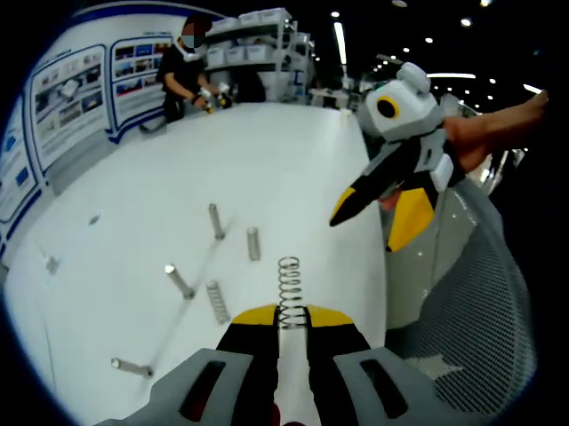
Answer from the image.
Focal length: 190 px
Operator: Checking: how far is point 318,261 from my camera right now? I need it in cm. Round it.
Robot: Around 25 centimeters.
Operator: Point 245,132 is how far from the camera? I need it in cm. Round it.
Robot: Around 69 centimeters.
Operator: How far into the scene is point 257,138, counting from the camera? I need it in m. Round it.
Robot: Around 0.64 meters.
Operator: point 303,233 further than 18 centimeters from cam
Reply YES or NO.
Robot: YES.
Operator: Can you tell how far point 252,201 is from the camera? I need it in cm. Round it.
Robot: Around 34 centimeters.
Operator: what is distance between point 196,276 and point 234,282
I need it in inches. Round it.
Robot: Around 2 inches.
